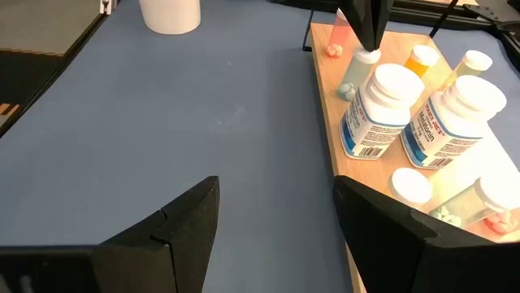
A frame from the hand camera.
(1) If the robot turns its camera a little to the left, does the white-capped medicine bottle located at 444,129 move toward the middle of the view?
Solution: no
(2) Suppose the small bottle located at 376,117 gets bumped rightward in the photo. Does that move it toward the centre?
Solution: no
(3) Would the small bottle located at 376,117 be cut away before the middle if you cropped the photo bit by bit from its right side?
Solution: yes
